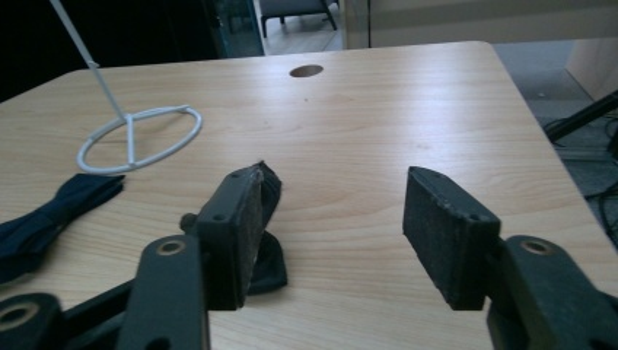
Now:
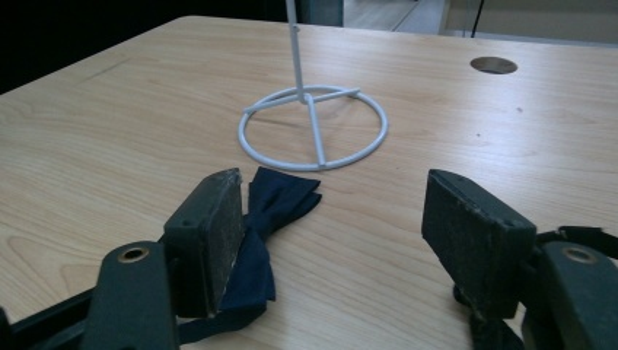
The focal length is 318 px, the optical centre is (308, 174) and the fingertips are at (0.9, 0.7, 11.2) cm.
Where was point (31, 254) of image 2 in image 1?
out of view
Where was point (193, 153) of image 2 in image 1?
[35, 176]
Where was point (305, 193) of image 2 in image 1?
[100, 185]
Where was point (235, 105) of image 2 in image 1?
[86, 135]
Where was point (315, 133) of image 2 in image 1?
[129, 141]
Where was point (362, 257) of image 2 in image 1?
[138, 220]
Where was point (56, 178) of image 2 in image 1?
out of view
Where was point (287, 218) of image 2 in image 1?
[87, 204]
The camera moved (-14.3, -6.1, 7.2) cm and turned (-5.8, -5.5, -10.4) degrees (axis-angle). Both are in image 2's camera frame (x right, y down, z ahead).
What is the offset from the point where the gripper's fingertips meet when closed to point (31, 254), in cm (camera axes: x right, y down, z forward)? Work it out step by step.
In image 1: out of view, so can't triangulate
Estimated depth ≈ 20.7 cm
Right of the camera ≈ -18.2 cm
Down from the camera ≈ 5.3 cm
Offset = (right, down, depth) - fingertips = (-18.2, 5.3, 20.7) - (0.9, 0.7, 11.2) = (-19.1, 4.6, 9.5) cm
If I closed now, would that point be between the fingertips? no
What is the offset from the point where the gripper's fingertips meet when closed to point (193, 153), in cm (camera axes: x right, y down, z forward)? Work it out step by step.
In image 1: (35, 176)
Lens distortion: small
Without the rotation = (35, 176) rotated by (5.8, 5.5, 10.4) degrees = (88, 101)
Parallax in x = 88 - 193 = -105 px
Pixels from centre = 88 - 308 = -220 px
Depth = (focal length · move right - pixels from centre · move ahead) / parallax = (318 · (-14.3) - (-220) · 7.2) / (-105) = (-4547.4 - (-1584)) / (-105) = -2963.4 / (-105) = 28.2 cm
Right of the camera = (x - centre x) · depth / focal length = (193 - 308) · 28.2 / 318 = -10.2 cm
Down from the camera = (y - centre y) · depth / focal length = (153 - 174) · 28.2 / 318 = -1.9 cm
Offset = (right, down, depth) - fingertips = (-10.2, -1.9, 28.2) - (0.9, 0.7, 11.2) = (-11.1, -2.6, 17.0) cm
If I closed now, would that point be between the fingertips? no
